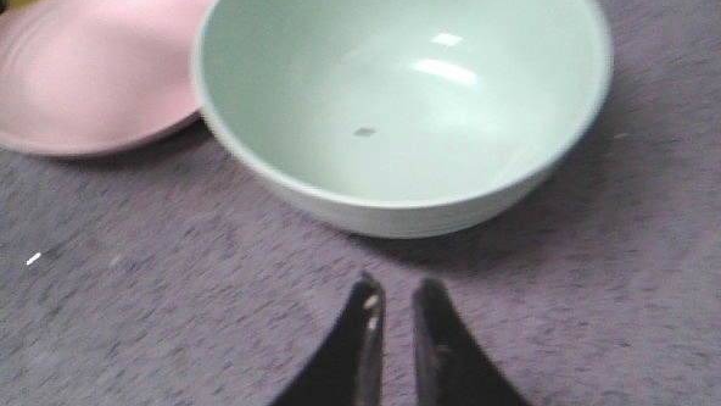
Which is closest to the pincers, the bowl located at (x=404, y=67) or the plate located at (x=95, y=83)?
the bowl

